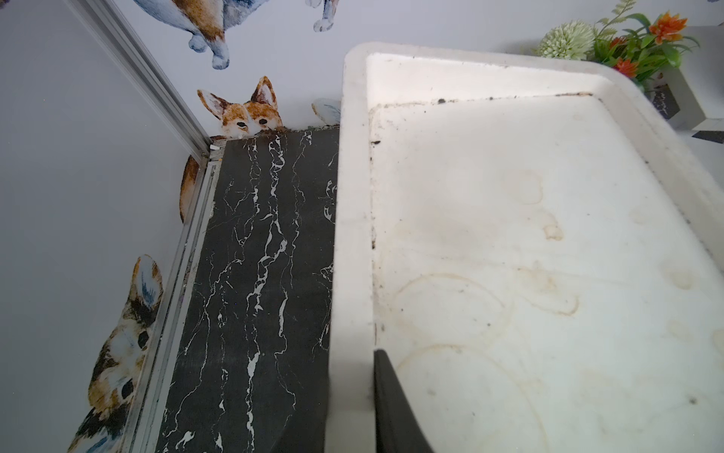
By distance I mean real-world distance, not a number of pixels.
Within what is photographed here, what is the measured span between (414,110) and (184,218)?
511 millimetres

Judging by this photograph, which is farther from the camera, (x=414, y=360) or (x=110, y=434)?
(x=110, y=434)

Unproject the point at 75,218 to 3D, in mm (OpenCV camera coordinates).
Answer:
(-350, -4, 318)

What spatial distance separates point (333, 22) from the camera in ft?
1.30

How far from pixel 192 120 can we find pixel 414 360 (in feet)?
1.94

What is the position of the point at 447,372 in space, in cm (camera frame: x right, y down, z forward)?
(3.7, 5.6, 10.1)

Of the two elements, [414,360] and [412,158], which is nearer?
[414,360]

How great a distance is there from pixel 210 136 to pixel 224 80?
0.463 feet

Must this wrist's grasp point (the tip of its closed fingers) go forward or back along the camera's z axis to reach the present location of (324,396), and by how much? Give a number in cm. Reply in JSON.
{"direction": "back", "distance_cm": 2.2}

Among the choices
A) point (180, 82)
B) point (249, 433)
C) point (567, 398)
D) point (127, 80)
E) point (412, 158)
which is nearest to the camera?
point (567, 398)

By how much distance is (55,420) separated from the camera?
27.8 centimetres

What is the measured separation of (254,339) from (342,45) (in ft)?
1.48

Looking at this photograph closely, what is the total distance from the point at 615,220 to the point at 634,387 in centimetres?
7.1

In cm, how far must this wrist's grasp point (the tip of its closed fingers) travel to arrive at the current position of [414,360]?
2.5

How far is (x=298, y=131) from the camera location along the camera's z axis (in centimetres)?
55.9

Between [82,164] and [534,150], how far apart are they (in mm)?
495

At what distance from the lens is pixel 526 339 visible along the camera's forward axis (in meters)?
0.10

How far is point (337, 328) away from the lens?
8.4cm

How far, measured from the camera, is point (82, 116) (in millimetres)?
334

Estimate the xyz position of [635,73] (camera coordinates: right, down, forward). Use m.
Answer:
(0.348, -0.171, 0.312)

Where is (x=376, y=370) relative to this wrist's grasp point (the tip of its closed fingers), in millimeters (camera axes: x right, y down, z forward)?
(7, -5, -13)

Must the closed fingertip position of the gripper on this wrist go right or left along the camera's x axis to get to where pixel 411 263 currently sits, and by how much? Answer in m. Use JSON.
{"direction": "right", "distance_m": 0.027}

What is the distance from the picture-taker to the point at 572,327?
0.348 ft

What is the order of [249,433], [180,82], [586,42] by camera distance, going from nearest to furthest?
[249,433] < [586,42] < [180,82]

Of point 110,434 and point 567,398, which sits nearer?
point 567,398

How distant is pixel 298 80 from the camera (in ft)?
1.53

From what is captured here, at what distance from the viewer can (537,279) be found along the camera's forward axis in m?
0.12
